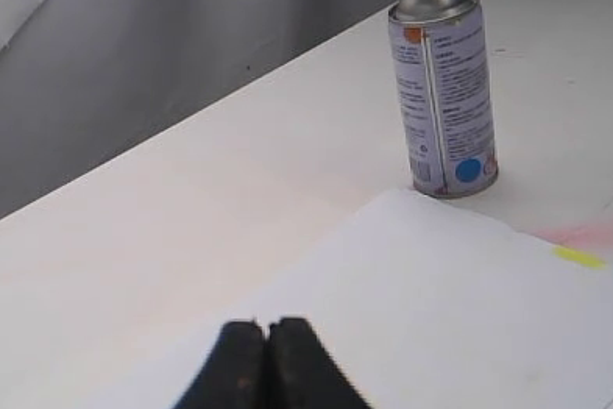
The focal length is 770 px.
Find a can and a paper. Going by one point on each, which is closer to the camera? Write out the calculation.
Can: pixel (442, 96), depth ~ 49.6 cm
Paper: pixel (465, 347), depth ~ 40.9 cm
Depths: 40.9 < 49.6
Answer: paper
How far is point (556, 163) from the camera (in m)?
0.544
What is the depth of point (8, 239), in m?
0.641
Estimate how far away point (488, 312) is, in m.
0.425
